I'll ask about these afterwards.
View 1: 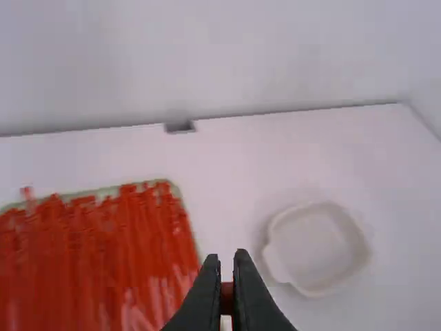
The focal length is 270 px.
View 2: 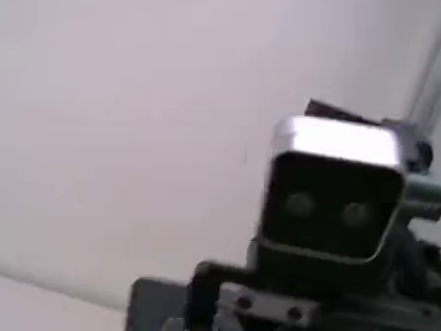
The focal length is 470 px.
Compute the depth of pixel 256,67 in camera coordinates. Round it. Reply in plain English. Maybe 85 cm.
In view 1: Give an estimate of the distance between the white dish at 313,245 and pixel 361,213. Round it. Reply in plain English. ~16 cm
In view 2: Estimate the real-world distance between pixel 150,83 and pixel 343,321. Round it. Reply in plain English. The distance is about 74 cm.
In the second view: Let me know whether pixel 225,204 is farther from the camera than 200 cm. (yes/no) no
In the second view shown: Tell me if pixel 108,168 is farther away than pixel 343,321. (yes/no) yes
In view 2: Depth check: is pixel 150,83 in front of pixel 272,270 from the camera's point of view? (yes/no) no
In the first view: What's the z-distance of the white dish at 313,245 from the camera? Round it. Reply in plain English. About 49 cm from the camera.
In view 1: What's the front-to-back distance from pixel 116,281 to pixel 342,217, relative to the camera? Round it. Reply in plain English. Estimated 16 cm.
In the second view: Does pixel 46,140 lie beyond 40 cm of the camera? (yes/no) yes
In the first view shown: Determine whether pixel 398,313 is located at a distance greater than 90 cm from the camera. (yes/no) no
